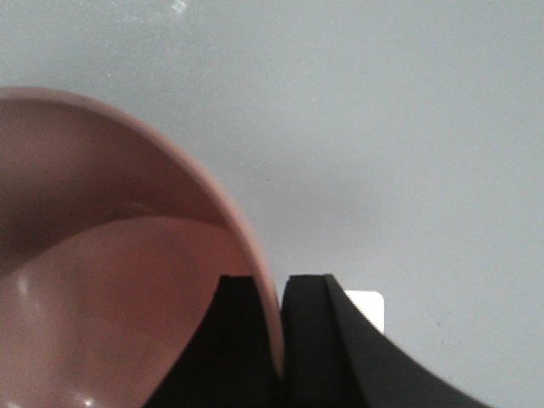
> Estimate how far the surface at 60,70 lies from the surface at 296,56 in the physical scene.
Approx. 11.9 cm
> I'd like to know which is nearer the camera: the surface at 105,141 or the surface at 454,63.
The surface at 105,141
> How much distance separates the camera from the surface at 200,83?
Approx. 21.4 cm
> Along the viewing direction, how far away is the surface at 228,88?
Approx. 21.4 cm
